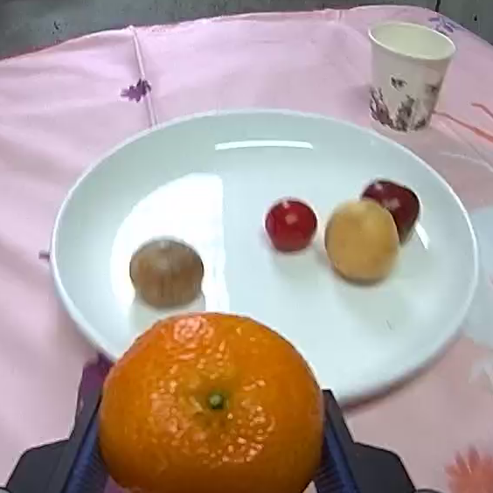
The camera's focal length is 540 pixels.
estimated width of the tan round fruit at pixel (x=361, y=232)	4.3 cm.
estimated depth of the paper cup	38.4 cm.
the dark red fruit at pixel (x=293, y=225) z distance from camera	31.9 cm.
